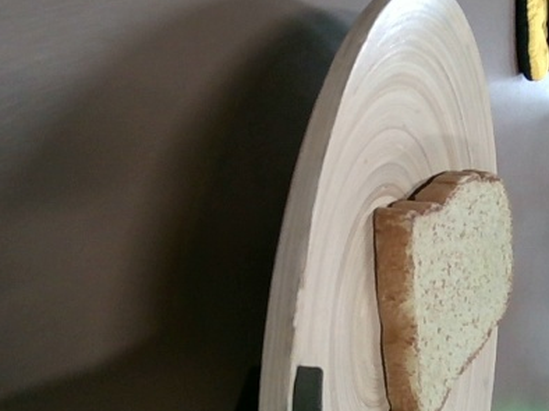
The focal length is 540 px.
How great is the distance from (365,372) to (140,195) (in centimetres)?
12.0

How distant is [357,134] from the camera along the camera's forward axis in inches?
7.75

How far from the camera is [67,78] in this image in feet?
0.48

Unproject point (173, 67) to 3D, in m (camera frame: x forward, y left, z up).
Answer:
(0.175, 0.032, 0.044)

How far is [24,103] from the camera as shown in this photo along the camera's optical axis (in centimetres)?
13.7

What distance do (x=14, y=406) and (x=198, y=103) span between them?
4.11 inches

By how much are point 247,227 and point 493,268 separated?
168mm

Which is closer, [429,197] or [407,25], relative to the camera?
[407,25]

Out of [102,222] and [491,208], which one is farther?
[491,208]

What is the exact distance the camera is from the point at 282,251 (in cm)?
12.8

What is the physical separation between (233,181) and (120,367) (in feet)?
0.24

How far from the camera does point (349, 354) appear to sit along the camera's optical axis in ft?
0.68

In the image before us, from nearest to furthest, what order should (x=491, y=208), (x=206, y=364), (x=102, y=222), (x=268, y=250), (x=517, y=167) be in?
(x=102, y=222), (x=206, y=364), (x=268, y=250), (x=491, y=208), (x=517, y=167)

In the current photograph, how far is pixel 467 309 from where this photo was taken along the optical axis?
10.80 inches

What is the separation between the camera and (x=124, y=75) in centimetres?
16.0

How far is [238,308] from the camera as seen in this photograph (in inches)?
8.25

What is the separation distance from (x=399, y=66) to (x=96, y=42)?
116 millimetres

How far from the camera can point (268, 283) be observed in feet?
0.73

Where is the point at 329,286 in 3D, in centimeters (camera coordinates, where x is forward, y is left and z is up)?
(19.1, -2.0, -2.9)

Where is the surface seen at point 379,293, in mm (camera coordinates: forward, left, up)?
(229, -45, -38)

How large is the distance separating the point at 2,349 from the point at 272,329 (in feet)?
0.22

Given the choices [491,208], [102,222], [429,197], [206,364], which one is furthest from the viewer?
[491,208]
